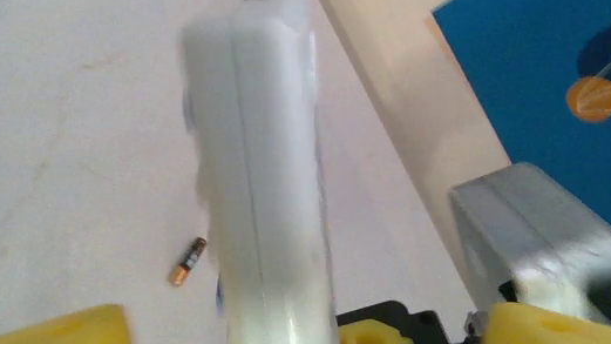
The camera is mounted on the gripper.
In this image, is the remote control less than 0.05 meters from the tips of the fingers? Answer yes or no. yes
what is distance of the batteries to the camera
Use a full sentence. The batteries appears at a camera distance of 0.350 meters.
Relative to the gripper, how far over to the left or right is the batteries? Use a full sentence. To line the gripper up with the batteries, it needs to move 0.089 meters to the left.
